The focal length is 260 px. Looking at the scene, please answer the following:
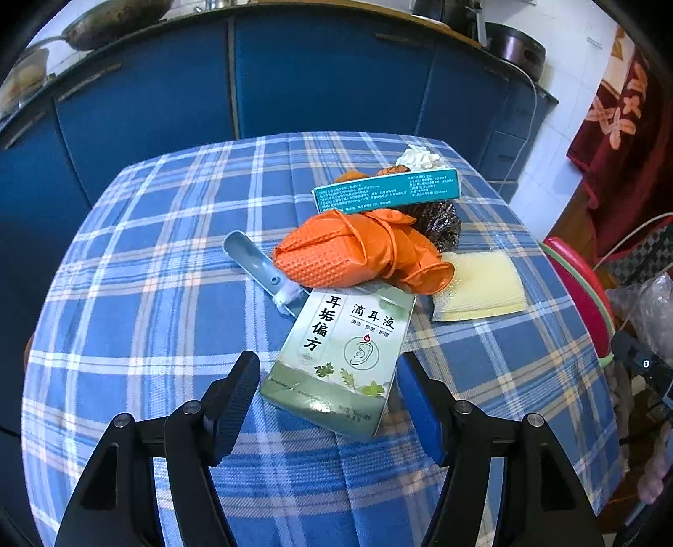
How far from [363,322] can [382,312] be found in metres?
0.01

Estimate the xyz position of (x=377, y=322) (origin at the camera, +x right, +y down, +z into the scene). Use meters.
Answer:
(0.025, 0.018, 0.133)

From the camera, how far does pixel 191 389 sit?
127 mm

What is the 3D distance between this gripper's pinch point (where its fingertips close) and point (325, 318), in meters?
0.02

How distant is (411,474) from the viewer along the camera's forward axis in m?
0.11

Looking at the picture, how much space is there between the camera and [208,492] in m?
0.04

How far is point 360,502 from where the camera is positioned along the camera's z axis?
98 millimetres

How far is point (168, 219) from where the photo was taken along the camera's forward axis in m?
0.21

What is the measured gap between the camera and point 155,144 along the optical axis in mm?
375

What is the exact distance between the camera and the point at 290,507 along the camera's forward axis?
9.5 centimetres

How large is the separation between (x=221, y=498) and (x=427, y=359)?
0.15 m

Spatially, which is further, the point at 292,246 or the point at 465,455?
the point at 292,246

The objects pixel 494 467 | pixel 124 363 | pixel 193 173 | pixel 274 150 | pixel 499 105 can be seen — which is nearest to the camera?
pixel 494 467

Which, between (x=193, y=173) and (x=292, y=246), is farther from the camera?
(x=193, y=173)

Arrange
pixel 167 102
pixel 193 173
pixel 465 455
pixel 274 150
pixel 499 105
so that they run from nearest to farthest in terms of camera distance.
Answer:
1. pixel 465 455
2. pixel 193 173
3. pixel 274 150
4. pixel 167 102
5. pixel 499 105

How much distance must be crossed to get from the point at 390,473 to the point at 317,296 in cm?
10.5

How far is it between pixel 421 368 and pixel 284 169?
0.833 ft

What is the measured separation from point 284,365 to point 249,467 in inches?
2.39

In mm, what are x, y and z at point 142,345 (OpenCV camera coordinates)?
(-127, 39, 138)

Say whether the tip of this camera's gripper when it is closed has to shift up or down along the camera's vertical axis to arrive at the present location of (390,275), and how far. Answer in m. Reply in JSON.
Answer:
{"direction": "up", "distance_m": 0.041}

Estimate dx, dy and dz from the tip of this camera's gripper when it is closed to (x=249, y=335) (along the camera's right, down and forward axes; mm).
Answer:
(-49, -6, 21)

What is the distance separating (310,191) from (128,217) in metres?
0.20

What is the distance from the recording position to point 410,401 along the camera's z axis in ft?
0.32

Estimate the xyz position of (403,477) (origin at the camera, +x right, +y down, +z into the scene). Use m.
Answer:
(0.038, 0.101, 0.107)

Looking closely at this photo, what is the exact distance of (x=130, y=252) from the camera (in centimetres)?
18.5

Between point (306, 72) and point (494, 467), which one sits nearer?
point (494, 467)

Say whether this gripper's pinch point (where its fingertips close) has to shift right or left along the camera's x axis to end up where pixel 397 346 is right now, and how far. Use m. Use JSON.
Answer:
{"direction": "right", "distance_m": 0.034}
